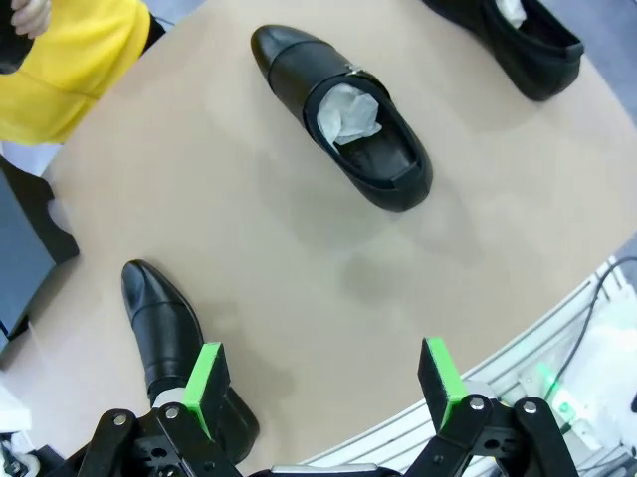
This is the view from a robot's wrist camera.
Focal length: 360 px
Please tell me the depth of the surface at 62,276 as seen from the camera. Answer in m. No need to be exact.
0.48 m
For this image, determine the depth of the surface at 325,431. Answer in m. No need to be exact.
0.39 m
Estimate the distance from the camera to the surface at 53,227. Answer in m. No need to be exact.
0.44 m
Relative to the camera, is the surface at 483,31 nearer than the surface at 12,278? Answer yes or no.
yes
How far does the camera sit from the surface at 388,316, in m? No need to be exact.
0.38 m
What is the true 3D distance from the surface at 12,278 to the surface at 325,431, in m? No need to be exact.
0.52 m
